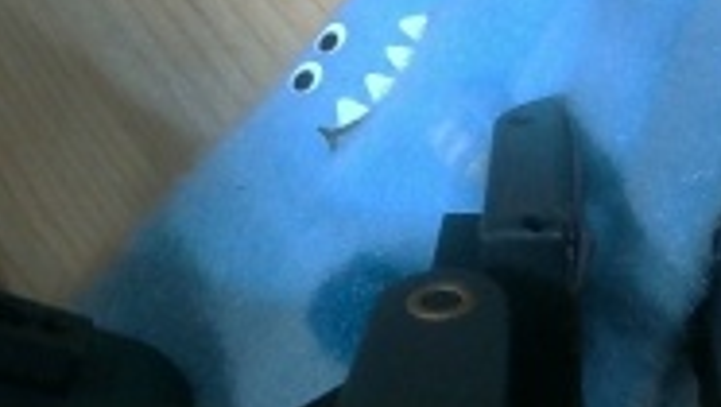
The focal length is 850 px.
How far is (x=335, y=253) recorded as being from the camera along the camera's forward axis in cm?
10.1

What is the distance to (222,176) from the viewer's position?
113 mm

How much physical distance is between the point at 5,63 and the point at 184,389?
0.318ft

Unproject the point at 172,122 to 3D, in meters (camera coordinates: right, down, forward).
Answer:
(-0.030, -0.014, 0.150)

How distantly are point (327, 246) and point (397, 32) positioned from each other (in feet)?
0.093

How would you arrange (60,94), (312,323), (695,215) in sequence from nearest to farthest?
1. (695,215)
2. (312,323)
3. (60,94)

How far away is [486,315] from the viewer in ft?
0.219

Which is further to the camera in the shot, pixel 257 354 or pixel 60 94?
pixel 60 94

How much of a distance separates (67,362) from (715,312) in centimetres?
6.3

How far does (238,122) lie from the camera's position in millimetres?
144

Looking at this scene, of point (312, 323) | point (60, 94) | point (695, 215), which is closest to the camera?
point (695, 215)

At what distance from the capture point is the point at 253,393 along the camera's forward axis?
0.099 metres

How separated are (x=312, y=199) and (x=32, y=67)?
8.5cm

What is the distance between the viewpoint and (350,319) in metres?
0.098

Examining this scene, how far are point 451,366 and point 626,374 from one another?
1.00 inches

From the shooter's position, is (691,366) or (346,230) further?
(346,230)

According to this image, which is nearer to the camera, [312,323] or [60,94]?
[312,323]

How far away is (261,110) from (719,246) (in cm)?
6.4

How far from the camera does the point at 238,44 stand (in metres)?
0.149

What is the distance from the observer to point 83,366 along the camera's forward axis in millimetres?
91

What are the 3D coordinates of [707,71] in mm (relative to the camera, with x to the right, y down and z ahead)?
(32, -12, 74)

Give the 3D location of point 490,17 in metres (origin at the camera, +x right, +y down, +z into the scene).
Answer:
(0.015, -0.022, 0.096)

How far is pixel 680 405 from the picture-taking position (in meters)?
0.082
